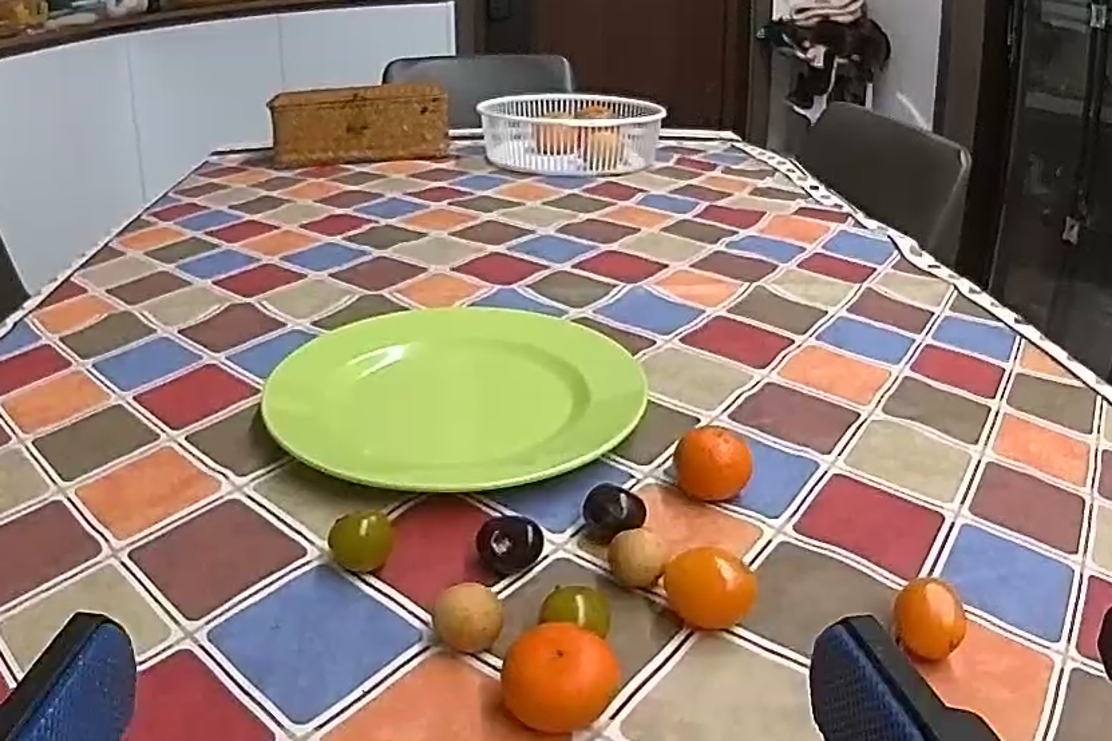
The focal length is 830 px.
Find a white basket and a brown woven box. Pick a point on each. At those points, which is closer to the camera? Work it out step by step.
White basket: at (530, 133), depth ≈ 100.8 cm
Brown woven box: at (396, 121), depth ≈ 111.9 cm
Depths: 100.8 < 111.9
Closer: white basket
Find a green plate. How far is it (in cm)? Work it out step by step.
Position in the image: (463, 399)
Opposite edges: (261, 403), (646, 395)
Apparent size = √((646 - 261)² + (403 - 395)²) = 385 px
True size ≈ 21.8 cm
Distance = focal length · true size / apparent size = 830 · 21.8 / 385 = 47.0 cm
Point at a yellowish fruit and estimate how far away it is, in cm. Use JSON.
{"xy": [470, 615], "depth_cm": 30.4}
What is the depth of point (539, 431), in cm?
45.2
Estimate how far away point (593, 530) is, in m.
0.380
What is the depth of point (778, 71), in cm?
230.6
